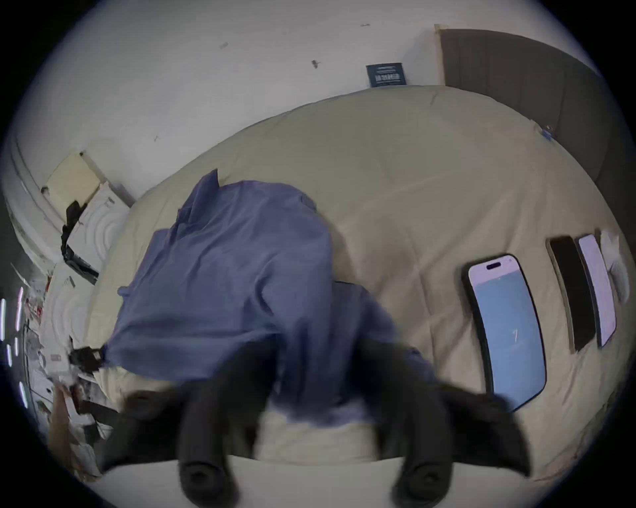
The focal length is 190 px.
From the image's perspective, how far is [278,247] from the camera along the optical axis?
23.1 centimetres

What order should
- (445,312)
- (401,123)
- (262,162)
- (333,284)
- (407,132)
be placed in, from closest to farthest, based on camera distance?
(445,312), (333,284), (407,132), (401,123), (262,162)

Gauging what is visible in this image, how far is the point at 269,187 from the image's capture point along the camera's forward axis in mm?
312

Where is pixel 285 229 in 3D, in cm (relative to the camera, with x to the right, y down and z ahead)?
(-4.4, -3.4, 24.7)

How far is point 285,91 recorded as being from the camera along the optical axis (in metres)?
0.65

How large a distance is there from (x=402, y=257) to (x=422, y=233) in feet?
0.12

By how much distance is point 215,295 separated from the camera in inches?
9.01

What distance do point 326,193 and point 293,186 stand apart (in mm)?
63

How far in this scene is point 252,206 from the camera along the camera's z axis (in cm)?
29.6

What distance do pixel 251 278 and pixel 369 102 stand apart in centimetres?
62.1

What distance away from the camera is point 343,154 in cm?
29.3

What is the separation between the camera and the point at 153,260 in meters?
0.34

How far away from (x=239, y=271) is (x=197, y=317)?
0.09 meters

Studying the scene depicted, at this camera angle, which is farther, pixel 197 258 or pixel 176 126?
pixel 176 126

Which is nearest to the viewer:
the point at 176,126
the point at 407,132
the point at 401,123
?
the point at 407,132

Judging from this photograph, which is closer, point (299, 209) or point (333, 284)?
point (333, 284)

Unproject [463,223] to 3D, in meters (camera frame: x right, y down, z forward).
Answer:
(0.157, -0.034, 0.163)

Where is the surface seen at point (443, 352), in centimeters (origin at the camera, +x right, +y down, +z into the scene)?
(10.1, 7.8, 11.6)

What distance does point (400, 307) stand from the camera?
0.15 metres

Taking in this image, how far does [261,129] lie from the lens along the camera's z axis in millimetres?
607

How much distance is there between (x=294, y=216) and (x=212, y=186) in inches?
9.83

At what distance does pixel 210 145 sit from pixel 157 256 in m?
0.81

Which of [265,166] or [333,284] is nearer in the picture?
[333,284]
